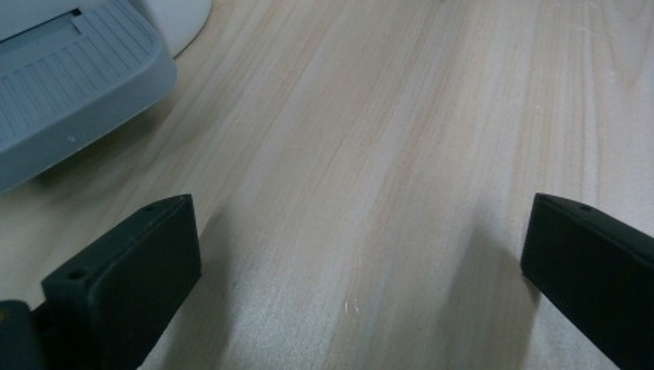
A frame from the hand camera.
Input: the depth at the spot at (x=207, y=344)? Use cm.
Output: 8.6 cm
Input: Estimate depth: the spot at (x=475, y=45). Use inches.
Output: 5.4 in
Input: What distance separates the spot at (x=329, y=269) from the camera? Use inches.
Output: 3.7 in
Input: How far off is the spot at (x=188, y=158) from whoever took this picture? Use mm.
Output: 112 mm
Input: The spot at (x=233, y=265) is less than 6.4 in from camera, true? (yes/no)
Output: yes
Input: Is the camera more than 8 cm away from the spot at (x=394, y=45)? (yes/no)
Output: yes
